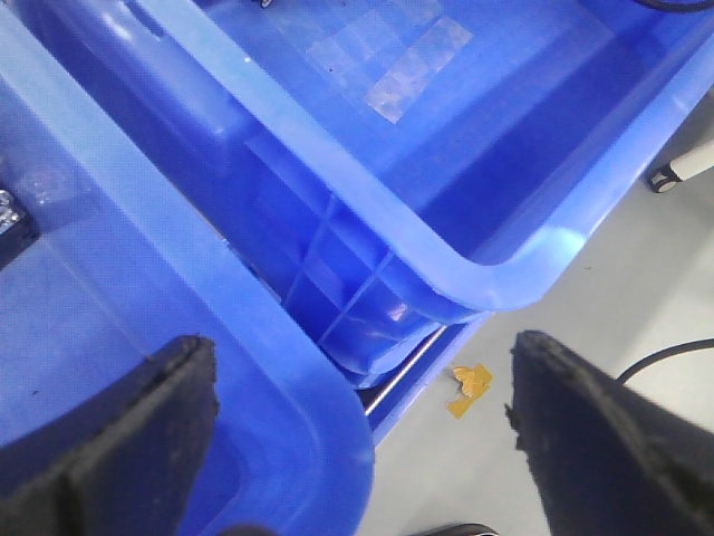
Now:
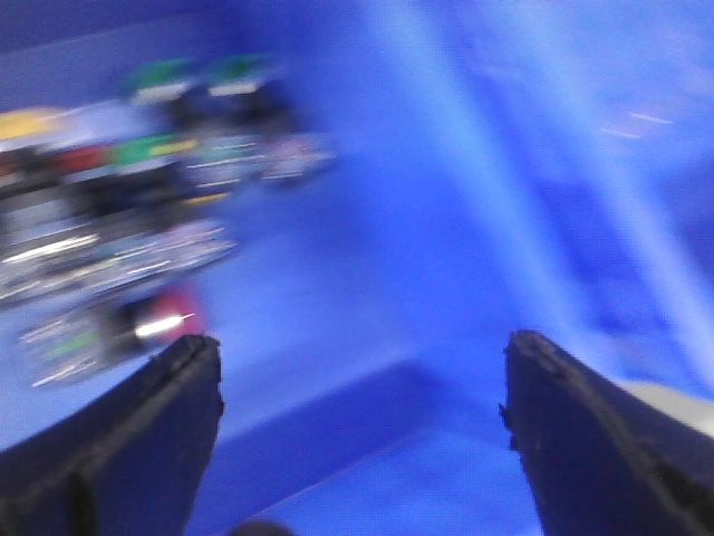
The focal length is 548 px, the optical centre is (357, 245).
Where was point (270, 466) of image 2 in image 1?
out of view
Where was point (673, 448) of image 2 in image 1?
on the gripper
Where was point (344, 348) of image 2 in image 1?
hidden
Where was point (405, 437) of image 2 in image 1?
[232, 501]
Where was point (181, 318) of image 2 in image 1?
out of view
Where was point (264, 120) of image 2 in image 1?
out of view
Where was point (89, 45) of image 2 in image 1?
out of view
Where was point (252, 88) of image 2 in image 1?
out of view
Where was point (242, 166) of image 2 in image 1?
out of view
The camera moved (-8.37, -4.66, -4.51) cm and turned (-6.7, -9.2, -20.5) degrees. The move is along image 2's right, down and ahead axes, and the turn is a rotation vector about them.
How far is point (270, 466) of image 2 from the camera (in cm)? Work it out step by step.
Match in image 1: out of view, so can't triangulate
Estimated depth ≈ 32.7 cm
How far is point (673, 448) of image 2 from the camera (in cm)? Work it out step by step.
Match in image 1: it moves with the camera, so can't triangulate
Estimated depth ≈ 7.0 cm
